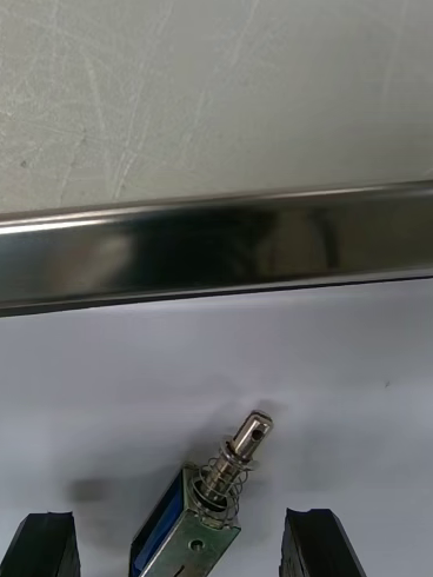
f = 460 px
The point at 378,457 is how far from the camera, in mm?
111 mm
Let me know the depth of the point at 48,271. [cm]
6.2 cm
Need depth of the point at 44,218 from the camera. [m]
0.060 m
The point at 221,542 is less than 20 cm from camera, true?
Yes
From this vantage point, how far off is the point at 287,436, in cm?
10.7 cm
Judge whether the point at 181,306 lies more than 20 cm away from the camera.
No
